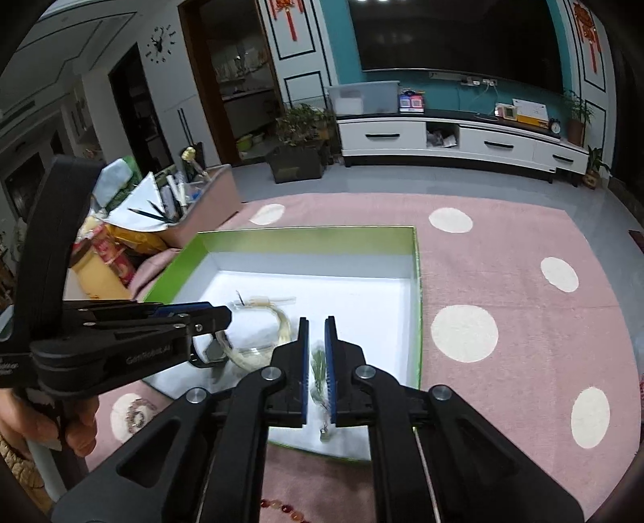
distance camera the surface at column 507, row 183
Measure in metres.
It's about 1.265 m away.
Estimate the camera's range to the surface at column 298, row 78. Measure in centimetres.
Close to 161.7 cm.
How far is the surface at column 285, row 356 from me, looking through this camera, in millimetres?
96 mm, roughly.
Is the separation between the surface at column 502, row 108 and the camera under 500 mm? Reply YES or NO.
NO
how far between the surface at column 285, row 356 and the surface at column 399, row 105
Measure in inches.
I'd say 70.5 in.
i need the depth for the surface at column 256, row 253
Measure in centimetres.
It's about 30.9 cm away.
